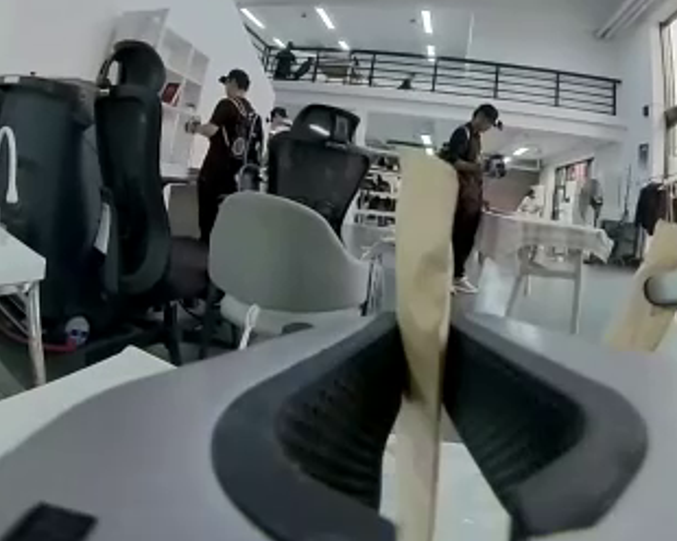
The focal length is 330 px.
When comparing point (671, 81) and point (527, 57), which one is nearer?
point (671, 81)

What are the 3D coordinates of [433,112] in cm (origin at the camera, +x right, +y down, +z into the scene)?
(159.3, -267.1, 500.6)

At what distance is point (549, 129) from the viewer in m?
4.464

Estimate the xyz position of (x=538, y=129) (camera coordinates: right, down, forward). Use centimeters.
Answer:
(339.3, -224.4, 455.0)

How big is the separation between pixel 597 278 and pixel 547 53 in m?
4.125

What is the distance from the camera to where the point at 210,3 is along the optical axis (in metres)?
2.558

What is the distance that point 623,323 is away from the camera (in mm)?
235

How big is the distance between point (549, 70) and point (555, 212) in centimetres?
274.8

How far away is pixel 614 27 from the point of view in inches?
130.63

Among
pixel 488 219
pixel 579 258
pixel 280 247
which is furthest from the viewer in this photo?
pixel 488 219

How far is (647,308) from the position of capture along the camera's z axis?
213 millimetres

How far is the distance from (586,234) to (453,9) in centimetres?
550.2

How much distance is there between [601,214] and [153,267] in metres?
6.335

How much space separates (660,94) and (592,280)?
3.343 metres

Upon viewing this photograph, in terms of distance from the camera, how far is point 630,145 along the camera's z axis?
12.624ft

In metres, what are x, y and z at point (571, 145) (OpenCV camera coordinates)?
(4.285, -2.091, 4.790)

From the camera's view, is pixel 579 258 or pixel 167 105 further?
pixel 167 105

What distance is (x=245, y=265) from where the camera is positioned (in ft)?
2.569

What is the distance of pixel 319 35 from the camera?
6218 millimetres

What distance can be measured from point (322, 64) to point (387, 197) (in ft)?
10.129

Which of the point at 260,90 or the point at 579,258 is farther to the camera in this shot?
the point at 260,90

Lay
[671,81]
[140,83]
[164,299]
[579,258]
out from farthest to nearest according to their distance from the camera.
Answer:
1. [671,81]
2. [579,258]
3. [164,299]
4. [140,83]

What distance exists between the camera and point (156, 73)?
0.816 m
